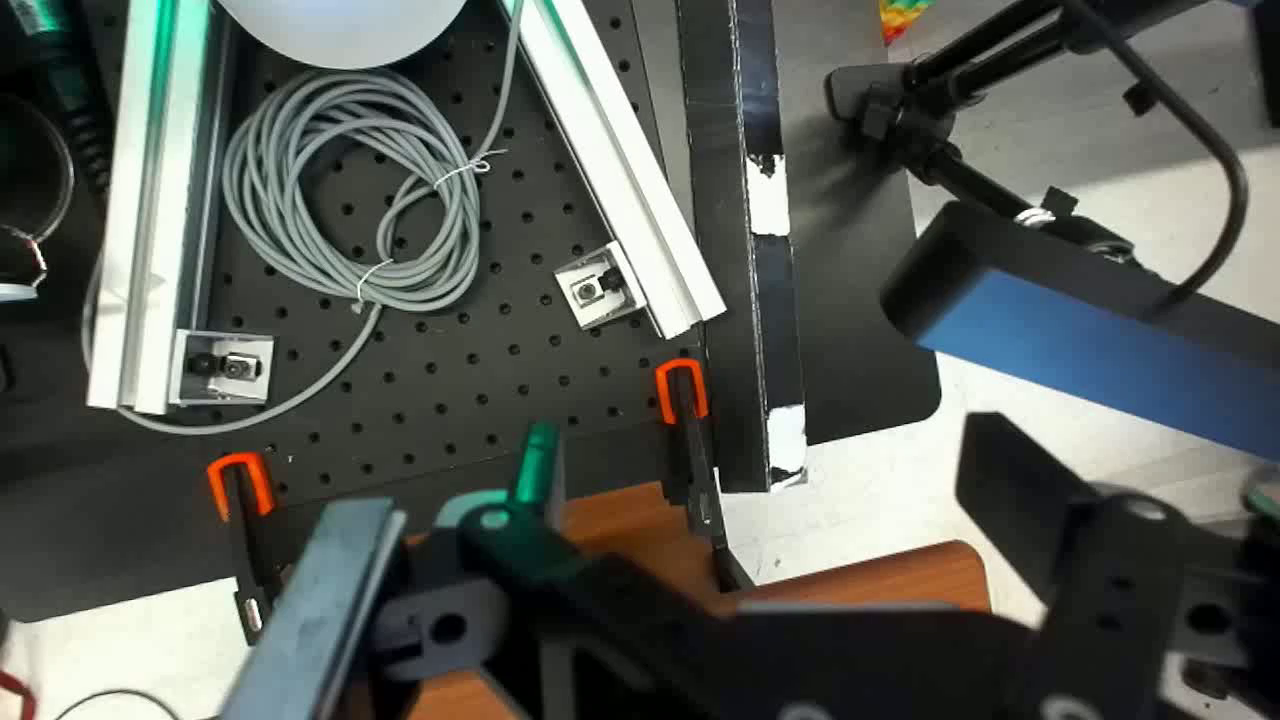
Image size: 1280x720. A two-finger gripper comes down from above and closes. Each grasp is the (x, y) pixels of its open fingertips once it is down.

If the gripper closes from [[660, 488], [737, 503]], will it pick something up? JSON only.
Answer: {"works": true}

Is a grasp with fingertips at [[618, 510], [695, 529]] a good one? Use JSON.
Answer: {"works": false, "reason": "finger_hits_object"}

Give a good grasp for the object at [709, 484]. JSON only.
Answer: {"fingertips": [[659, 455], [717, 442]]}

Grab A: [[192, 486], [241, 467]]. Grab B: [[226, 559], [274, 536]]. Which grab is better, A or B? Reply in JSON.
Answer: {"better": "B", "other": "off_balance"}

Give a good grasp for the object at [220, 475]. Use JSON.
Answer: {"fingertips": [[220, 544], [275, 527]]}

